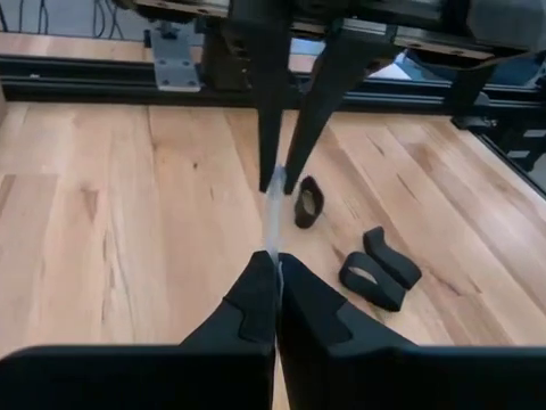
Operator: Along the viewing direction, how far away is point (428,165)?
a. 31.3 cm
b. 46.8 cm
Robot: b
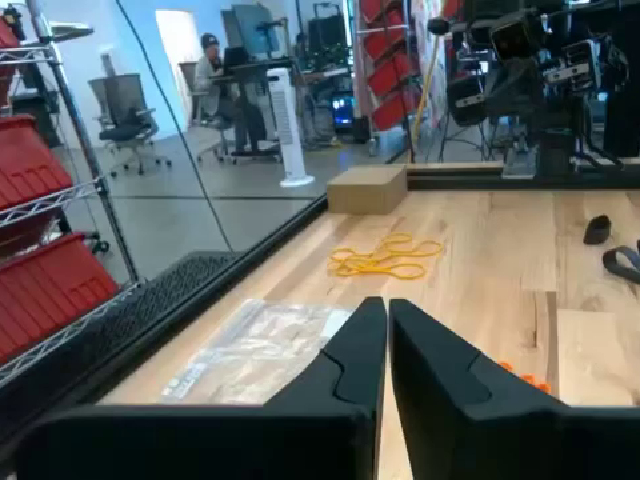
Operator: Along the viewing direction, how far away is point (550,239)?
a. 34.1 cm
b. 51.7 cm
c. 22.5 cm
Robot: b
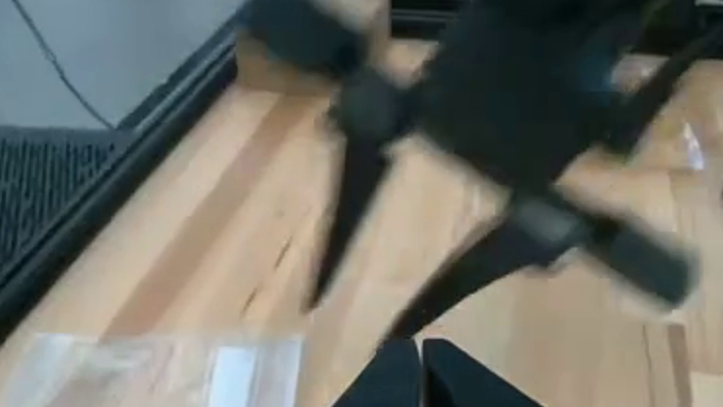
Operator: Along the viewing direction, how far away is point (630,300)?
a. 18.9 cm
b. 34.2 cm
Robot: b
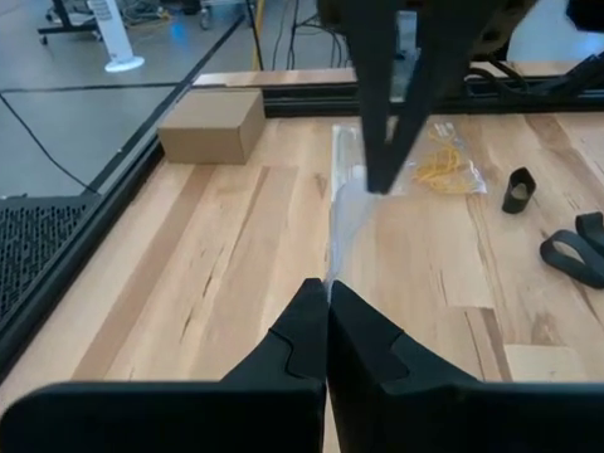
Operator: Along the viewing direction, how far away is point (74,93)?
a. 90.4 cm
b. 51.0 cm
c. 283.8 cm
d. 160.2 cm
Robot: c
